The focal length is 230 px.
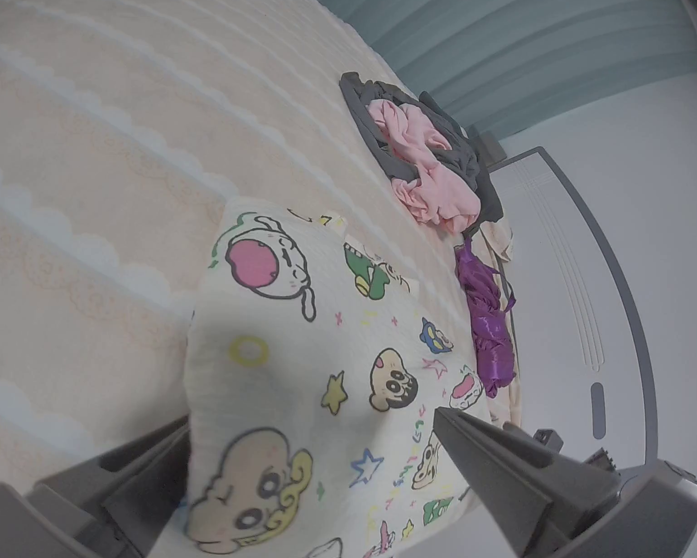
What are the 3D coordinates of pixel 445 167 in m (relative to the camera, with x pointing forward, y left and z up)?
(0.332, -0.148, 0.169)

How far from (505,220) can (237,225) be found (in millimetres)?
1037

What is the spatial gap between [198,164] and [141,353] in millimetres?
115

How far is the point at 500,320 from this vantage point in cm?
41.4

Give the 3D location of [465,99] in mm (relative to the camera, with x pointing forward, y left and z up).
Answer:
(1177, -733, 1102)

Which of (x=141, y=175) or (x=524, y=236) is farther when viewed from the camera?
(x=524, y=236)

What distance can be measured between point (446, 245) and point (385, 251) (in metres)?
0.235

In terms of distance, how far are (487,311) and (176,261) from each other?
1.590ft

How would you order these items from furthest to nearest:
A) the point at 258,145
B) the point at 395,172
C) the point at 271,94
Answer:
the point at 395,172 → the point at 271,94 → the point at 258,145

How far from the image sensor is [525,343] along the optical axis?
2.204ft

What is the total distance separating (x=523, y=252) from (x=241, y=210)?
105.1 cm

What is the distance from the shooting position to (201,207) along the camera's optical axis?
117 millimetres

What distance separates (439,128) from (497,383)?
19.20 inches

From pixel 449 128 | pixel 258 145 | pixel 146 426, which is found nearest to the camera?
pixel 146 426

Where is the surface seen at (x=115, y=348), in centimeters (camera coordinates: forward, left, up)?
(6.7, 9.7, -2.7)

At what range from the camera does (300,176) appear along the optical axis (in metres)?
0.187

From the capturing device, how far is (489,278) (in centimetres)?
42.2

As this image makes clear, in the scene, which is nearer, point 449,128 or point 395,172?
point 395,172

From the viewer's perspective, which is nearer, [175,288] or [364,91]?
[175,288]

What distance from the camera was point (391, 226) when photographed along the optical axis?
279 mm

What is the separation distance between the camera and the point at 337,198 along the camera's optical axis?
0.214 m

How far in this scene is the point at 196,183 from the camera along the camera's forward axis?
11.8 centimetres

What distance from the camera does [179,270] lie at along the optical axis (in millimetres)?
99
